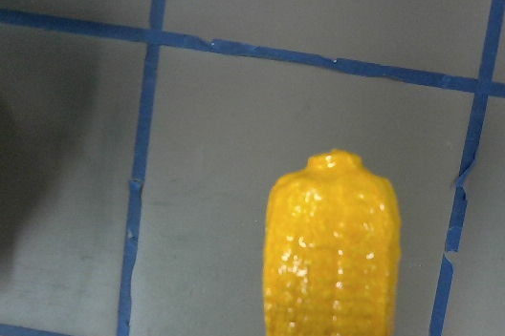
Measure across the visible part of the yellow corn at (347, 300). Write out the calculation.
Actual size ≈ 4.1 cm
Edge pixels: (263, 298), (395, 302)
Size in pixels = √((395 − 263)² + (302 − 298)²) = 132 px
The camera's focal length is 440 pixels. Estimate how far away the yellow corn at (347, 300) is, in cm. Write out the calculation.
Distance from the camera = focal length × actual size / size in pixels = 440 × 4.1 / 132 = 13.7 cm
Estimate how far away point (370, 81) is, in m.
0.312
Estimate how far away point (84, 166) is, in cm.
32.6
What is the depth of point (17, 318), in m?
0.342
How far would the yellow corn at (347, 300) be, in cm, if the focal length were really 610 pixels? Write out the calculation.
Distance from the camera = focal length × actual size / size in pixels = 610 × 4.1 / 132 = 18.9 cm
